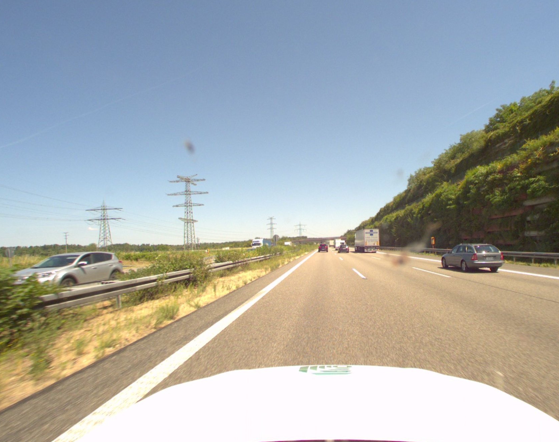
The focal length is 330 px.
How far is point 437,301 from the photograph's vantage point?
7677mm

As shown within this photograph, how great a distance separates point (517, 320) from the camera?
5.57 m

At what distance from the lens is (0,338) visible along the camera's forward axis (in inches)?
193

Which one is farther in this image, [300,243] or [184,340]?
[300,243]

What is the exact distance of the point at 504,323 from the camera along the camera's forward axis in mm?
5409

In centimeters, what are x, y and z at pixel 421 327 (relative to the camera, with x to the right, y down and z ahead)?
(255, 187, 542)

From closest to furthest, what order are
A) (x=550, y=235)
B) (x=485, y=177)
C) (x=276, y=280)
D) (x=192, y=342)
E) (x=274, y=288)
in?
(x=192, y=342), (x=274, y=288), (x=276, y=280), (x=550, y=235), (x=485, y=177)

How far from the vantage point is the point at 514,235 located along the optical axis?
81.4ft

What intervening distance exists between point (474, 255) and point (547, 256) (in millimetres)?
6589

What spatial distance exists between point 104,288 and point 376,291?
723cm

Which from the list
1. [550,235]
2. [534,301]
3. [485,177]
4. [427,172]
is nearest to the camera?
[534,301]

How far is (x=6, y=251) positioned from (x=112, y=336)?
2691cm

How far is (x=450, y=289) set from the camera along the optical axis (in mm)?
9785

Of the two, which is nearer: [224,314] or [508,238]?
[224,314]

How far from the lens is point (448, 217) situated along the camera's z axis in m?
38.6

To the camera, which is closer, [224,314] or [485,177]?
[224,314]

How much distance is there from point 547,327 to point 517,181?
26776 mm

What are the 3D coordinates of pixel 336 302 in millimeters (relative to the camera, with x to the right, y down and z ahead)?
(1539, 2128, 8337)

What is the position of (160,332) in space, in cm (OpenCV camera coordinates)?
(-208, 198, 599)

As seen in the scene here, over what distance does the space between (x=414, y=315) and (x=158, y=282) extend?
6839mm

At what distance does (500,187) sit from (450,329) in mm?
28258

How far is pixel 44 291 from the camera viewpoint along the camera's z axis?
19.0ft

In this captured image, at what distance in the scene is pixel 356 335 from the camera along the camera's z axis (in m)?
5.18
